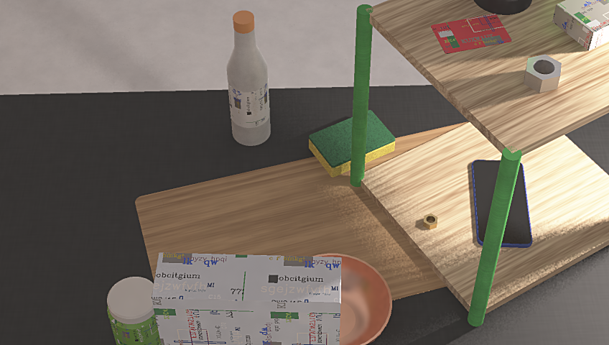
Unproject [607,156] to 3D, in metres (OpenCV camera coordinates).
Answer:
(0.464, -0.025, 1.512)

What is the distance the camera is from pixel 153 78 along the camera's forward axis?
2691 millimetres

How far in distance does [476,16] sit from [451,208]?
319 millimetres

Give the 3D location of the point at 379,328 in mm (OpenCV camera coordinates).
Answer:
(97, 202, 1278)

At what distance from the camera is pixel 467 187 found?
1454 mm

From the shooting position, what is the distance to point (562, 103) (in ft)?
3.684

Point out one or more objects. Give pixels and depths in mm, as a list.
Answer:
- bottle (248, 84): 1435 mm
- sponge (339, 146): 1492 mm

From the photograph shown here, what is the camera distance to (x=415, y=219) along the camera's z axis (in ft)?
4.643

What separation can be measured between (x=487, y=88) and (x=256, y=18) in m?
1.785

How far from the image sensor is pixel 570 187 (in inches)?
57.16

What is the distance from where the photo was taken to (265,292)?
1.021 meters

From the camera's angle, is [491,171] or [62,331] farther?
[491,171]

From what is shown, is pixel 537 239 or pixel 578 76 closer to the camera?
pixel 578 76

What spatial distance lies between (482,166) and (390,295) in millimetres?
292

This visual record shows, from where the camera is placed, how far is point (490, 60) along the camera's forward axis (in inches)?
46.10

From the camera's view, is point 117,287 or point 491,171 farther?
point 491,171

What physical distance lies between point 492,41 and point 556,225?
343mm

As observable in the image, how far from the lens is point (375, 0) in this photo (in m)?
2.904
